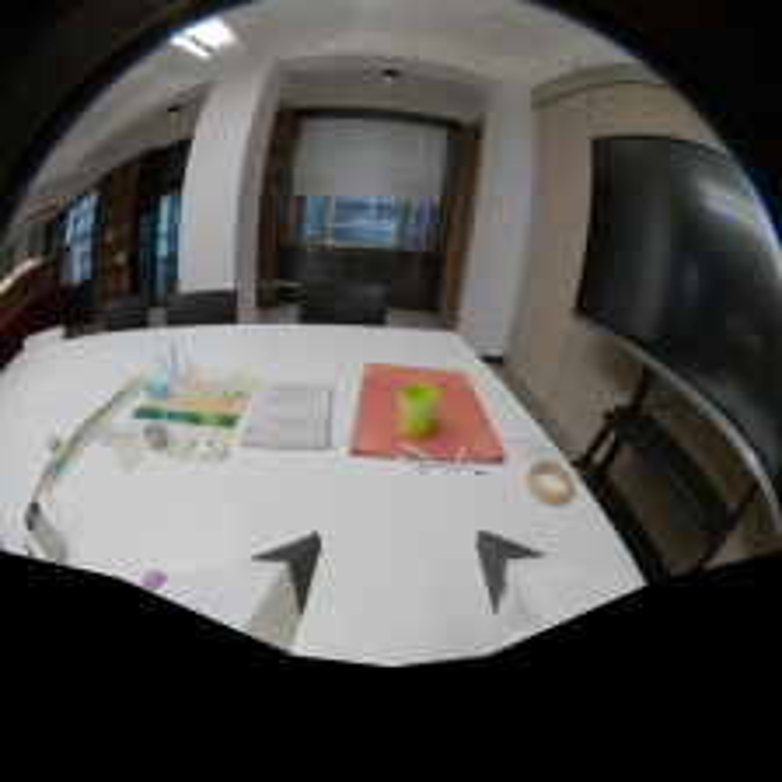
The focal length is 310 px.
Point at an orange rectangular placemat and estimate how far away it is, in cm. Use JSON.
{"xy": [459, 420], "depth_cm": 65.2}
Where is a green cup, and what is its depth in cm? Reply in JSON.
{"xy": [410, 410], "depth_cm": 54.8}
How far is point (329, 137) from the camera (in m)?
3.25
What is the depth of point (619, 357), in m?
1.44
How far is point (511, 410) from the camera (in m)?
0.74
